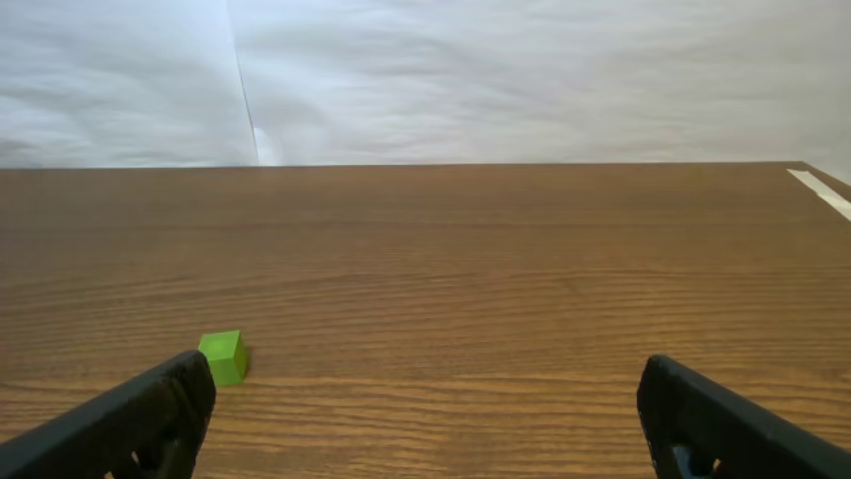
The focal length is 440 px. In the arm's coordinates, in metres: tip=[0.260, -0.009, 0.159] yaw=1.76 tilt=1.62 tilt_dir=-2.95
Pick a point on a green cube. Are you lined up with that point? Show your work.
Green cube: at (224, 358)
Going straight down, the gripper lands: below the image
Error right in the image ≈ -0.147 m
Error up in the image ≈ 0.131 m
Image right, in the arm's axes = (cos(yaw), sin(yaw)) = (cos(1.76), sin(1.76)) = (-0.188, 0.982)
Image up, in the arm's axes = (-sin(yaw), cos(yaw)) = (-0.982, -0.188)
Move = error right × image right + error up × image up = -0.147 × (-0.188, 0.982) + 0.131 × (-0.982, -0.188) = (-0.101, -0.169) m
Goal = tip + move = (0.260, -0.009) + (-0.101, -0.169) = (0.159, -0.178) m
Length of the move = √((-0.101)² + (-0.169)²) = 0.197 m
Lined up (within 0.02 m)? 0.197 ≥ 0.02, so no
